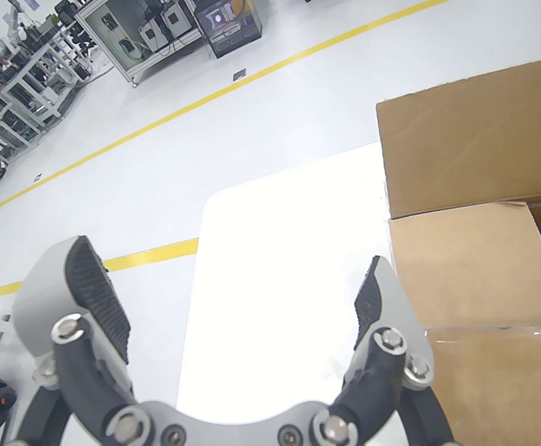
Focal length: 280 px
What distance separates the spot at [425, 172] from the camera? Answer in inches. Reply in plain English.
Close to 11.7 in.
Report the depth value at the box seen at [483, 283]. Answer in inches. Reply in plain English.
Maybe 9.9 in.
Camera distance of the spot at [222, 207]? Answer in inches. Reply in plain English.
Maybe 26.1 in.
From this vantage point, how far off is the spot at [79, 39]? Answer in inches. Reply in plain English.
It's roughly 163.7 in from the lens.
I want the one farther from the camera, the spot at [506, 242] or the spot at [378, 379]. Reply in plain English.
The spot at [506, 242] is the farther one.
